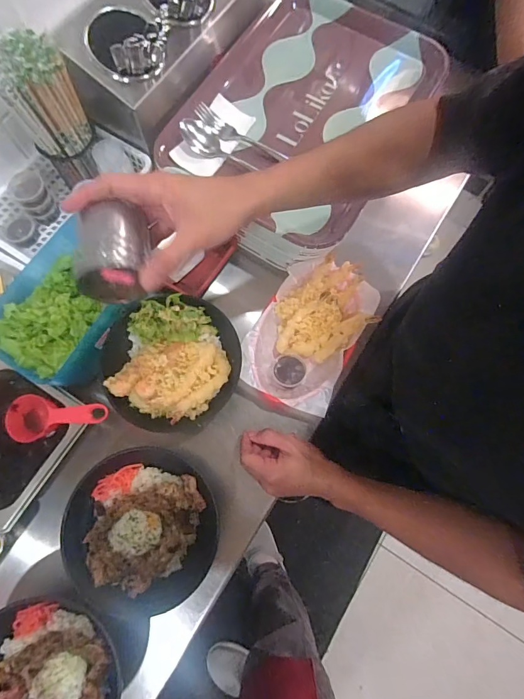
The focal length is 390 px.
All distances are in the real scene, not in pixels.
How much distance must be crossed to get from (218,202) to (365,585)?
128.1cm

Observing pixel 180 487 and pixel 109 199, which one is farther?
pixel 180 487

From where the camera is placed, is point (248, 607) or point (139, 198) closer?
point (139, 198)

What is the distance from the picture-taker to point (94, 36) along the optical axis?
1.741 ft

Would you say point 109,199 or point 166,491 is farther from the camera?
point 166,491

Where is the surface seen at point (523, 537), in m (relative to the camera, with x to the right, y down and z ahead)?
(0.241, 0.173, 0.354)

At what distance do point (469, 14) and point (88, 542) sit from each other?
1.68 meters

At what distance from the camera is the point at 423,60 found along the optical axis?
23.92 inches

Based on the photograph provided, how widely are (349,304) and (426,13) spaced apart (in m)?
1.19

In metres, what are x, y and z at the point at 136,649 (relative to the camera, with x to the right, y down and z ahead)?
(-0.152, 0.364, 0.467)

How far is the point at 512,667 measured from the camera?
1177mm

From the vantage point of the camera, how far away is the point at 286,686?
0.65 metres

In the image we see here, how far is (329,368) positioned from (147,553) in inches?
13.32

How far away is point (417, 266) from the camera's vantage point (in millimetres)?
631

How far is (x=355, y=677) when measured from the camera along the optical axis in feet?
3.67

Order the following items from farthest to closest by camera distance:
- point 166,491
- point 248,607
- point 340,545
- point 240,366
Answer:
point 340,545 → point 248,607 → point 240,366 → point 166,491

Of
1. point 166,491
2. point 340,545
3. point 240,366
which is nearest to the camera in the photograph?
point 166,491

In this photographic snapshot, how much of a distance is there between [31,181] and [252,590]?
1.06m

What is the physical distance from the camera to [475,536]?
0.37 m

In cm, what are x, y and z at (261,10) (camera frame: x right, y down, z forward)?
(-0.2, -57.5, 65.3)

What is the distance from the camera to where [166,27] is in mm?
499

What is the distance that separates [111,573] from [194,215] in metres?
0.41

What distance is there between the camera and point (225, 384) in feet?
1.69
